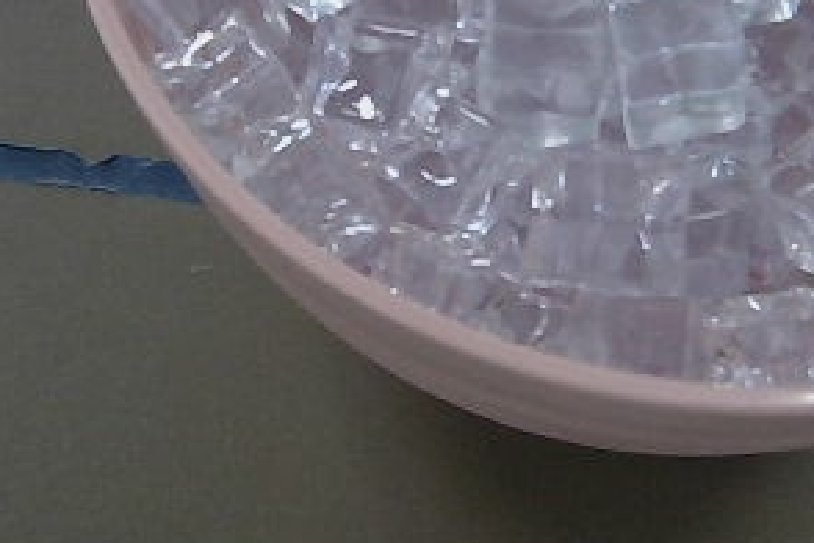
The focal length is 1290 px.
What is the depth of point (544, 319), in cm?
20.8
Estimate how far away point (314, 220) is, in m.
0.204
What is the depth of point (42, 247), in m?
0.276
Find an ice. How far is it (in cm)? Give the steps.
Position in the image: (676, 42)
Edges: (617, 73), (746, 59)
Apparent size = √((746 - 617)² + (73 - 59)²) = 130 px
Actual size ≈ 2.2 cm
Depth = focal length · actual size / apparent size = 1290 · 2.2 / 130 = 21.8 cm
